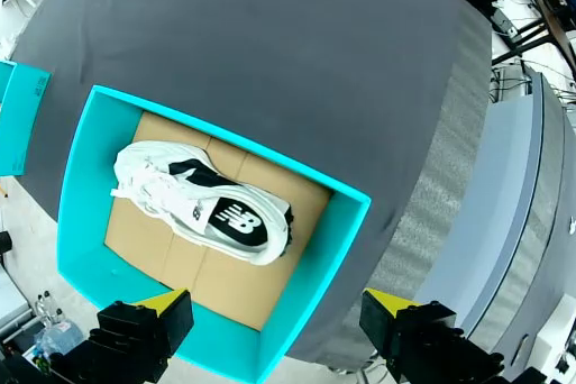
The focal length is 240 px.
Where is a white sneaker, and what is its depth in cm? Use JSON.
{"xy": [171, 180], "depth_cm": 26.7}
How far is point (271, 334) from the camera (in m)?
0.324
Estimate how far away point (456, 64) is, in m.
0.327
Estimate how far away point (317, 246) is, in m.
0.319
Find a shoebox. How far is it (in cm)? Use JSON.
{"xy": [118, 254], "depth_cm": 38.3}
